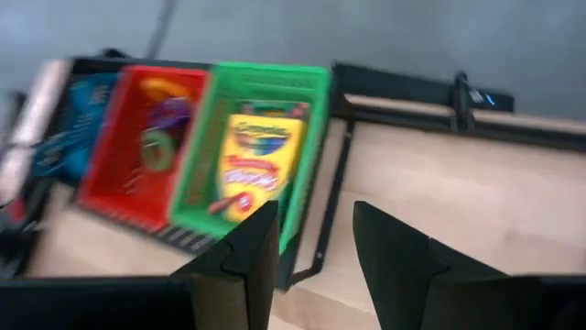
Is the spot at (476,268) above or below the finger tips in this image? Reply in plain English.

The spot at (476,268) appears below the finger tips in the image.

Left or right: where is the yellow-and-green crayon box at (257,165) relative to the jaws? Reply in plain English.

In this image, the yellow-and-green crayon box at (257,165) sits on the gripper's left.

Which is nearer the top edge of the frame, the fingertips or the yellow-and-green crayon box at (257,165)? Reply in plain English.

The yellow-and-green crayon box at (257,165) is closer to the top edge than the fingertips.

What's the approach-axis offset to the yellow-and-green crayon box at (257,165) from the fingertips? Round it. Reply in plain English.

The approach depth from the fingertips to the yellow-and-green crayon box at (257,165) is about 0.17 metres.

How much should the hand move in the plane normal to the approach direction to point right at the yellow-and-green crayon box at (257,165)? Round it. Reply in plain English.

The in-plane displacement from the gripper axis to the yellow-and-green crayon box at (257,165) amounts to 0.04 metres to the left and 0.05 metres down.

